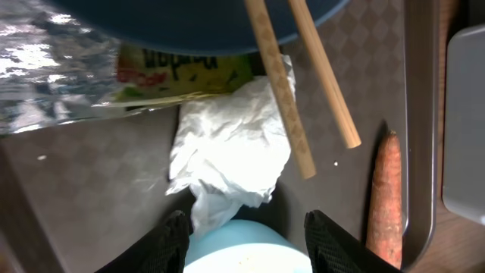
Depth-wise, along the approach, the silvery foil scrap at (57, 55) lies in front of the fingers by 2.1 inches.
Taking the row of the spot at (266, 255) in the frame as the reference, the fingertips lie above it.
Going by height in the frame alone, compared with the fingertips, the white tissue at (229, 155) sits higher.
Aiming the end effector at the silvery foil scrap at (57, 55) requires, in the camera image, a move up.
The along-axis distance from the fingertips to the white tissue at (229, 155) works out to 2.2 inches.
